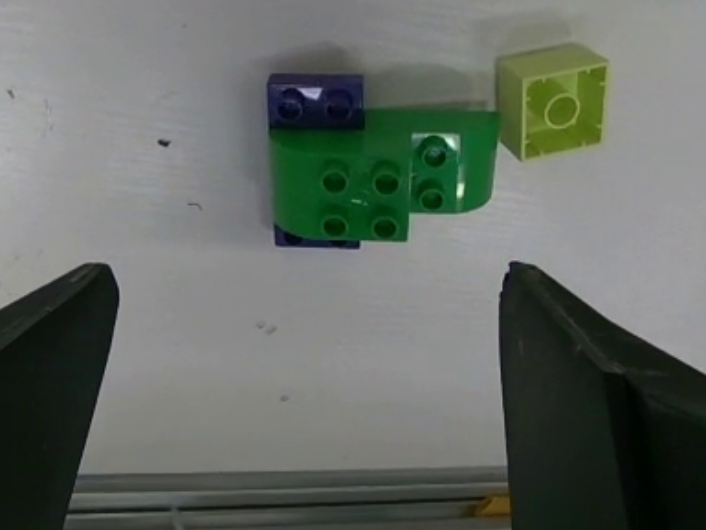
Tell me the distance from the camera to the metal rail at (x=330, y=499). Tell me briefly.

Roughly 364 millimeters.

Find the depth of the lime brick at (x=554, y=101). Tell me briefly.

That's 246 millimeters.

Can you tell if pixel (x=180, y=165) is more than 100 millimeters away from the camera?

yep

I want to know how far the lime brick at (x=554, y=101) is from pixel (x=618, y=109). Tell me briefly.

Roughly 47 millimeters in a straight line.

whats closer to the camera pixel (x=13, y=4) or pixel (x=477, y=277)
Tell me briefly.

Pixel (x=13, y=4).

